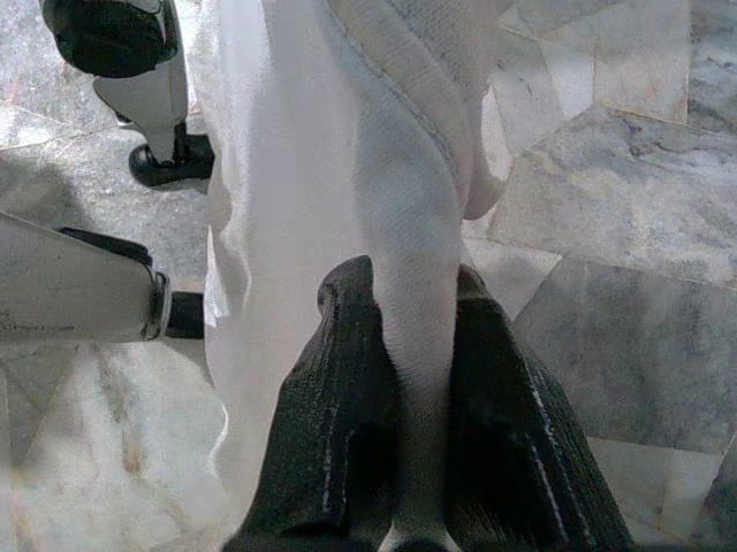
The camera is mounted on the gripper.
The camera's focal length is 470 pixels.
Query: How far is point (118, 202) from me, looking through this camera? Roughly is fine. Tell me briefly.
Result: Somewhere near 696 millimeters.
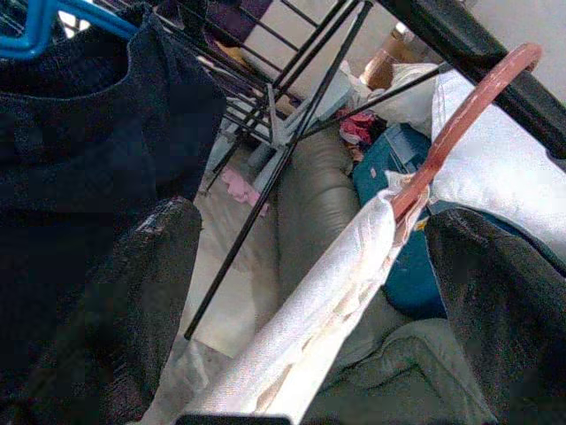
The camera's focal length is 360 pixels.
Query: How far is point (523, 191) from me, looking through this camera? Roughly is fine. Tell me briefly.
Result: Somewhere near 606 millimeters.
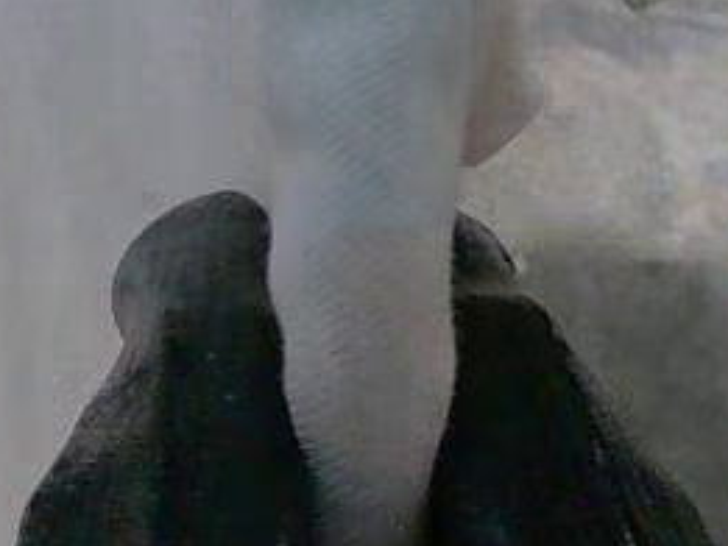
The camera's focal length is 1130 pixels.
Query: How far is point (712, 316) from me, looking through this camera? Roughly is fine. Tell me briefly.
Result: Somewhere near 904 millimeters.
